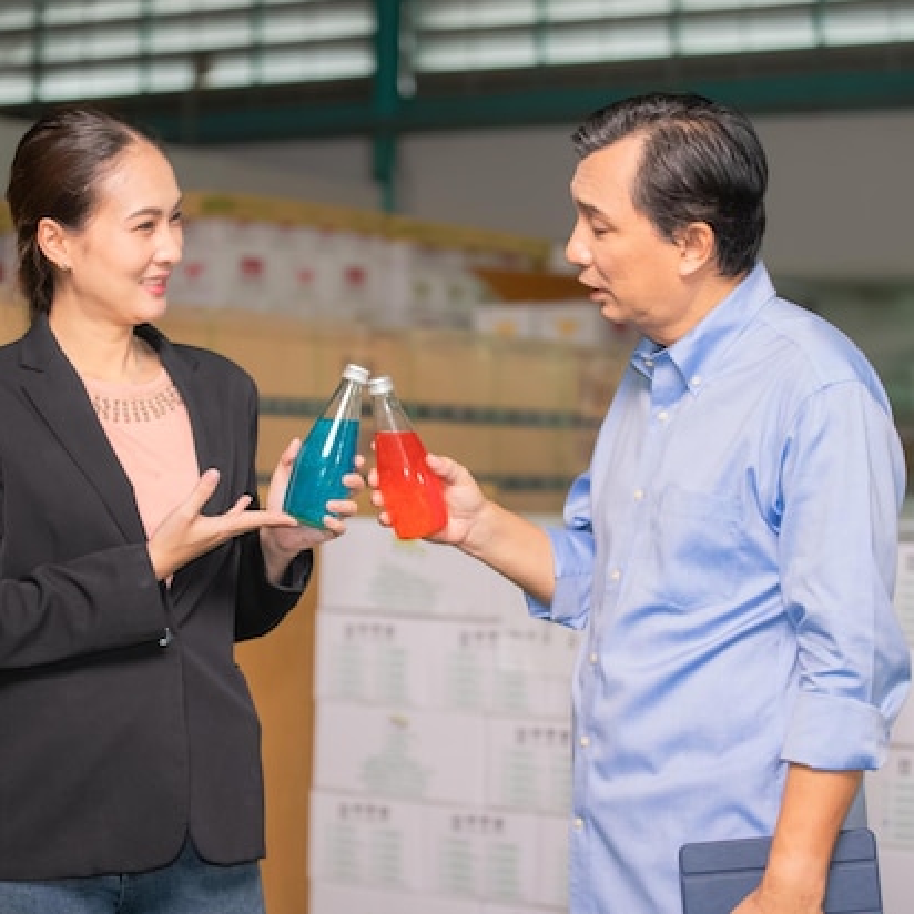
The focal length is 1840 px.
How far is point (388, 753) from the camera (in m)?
4.148
